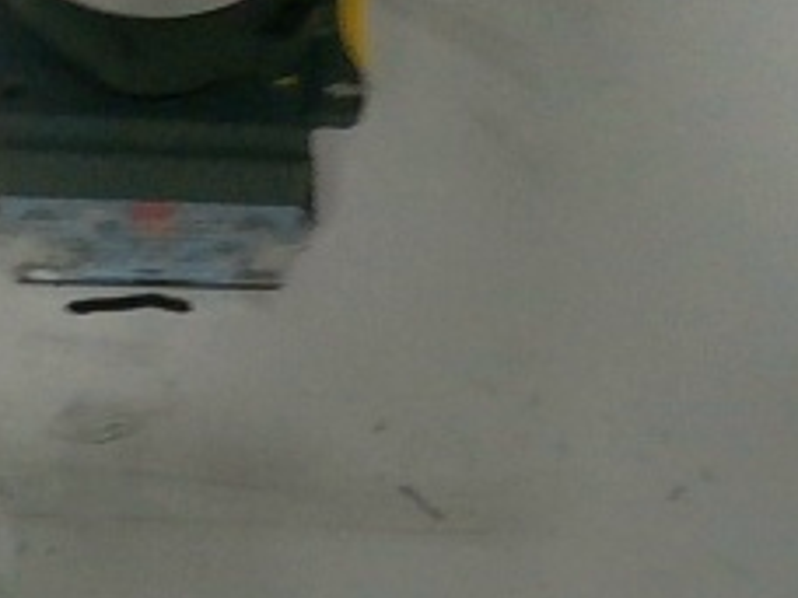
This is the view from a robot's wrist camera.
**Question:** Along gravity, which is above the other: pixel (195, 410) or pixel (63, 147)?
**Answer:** Pixel (63, 147) is higher.

